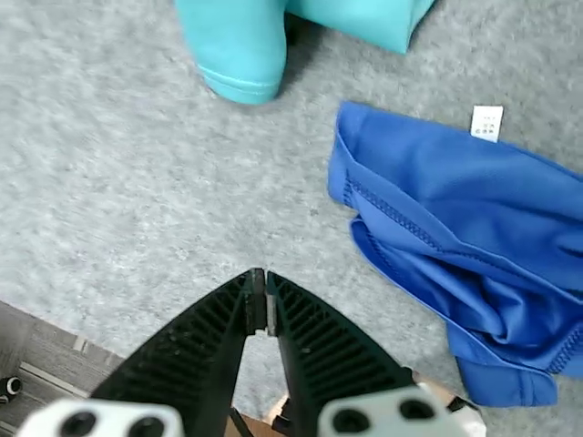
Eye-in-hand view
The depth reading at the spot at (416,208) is 20 cm.
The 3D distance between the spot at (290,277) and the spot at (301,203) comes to 5 cm.
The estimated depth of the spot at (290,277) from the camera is 26 cm.
